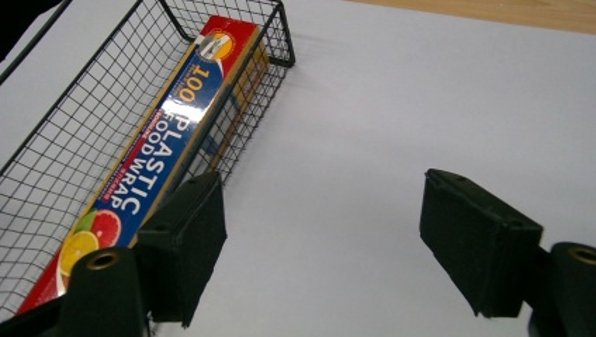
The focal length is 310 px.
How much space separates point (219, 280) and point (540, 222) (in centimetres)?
25.8

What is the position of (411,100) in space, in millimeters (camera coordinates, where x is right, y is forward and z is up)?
(108, 290, 65)

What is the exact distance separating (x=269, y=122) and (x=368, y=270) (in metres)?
0.16

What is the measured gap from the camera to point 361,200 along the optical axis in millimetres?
261

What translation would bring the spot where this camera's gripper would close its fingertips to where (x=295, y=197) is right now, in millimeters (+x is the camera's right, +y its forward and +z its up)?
(-10, 158, -19)

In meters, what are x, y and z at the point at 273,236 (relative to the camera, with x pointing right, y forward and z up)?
(-0.020, 0.260, -0.058)

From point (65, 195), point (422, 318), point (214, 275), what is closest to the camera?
point (422, 318)

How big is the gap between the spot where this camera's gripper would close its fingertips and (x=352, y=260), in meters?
0.15

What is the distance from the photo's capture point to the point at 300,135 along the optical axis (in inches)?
11.55

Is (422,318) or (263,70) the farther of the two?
(263,70)

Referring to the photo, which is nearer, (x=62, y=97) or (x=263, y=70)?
(x=62, y=97)

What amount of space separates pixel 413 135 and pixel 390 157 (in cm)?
3.1

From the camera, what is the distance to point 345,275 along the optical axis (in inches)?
9.45

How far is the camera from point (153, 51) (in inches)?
14.55

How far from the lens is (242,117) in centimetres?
30.6

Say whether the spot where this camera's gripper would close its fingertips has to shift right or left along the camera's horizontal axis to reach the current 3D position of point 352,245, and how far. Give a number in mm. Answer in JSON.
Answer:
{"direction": "right", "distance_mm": 36}

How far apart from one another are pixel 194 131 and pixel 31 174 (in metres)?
0.22

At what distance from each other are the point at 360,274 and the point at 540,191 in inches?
6.27

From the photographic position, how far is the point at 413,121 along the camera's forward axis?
28.1cm

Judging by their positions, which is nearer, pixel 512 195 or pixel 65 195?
pixel 512 195

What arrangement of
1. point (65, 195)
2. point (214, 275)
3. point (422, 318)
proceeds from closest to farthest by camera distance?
1. point (422, 318)
2. point (214, 275)
3. point (65, 195)

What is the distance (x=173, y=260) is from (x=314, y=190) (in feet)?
0.69

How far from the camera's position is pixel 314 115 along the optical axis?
29.9 cm

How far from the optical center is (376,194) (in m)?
0.26

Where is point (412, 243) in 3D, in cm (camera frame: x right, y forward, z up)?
(9.1, 24.2, -6.0)

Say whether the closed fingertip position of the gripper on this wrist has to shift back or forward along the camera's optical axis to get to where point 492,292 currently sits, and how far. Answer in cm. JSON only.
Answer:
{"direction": "back", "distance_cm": 4.6}

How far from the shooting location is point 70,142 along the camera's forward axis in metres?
0.33
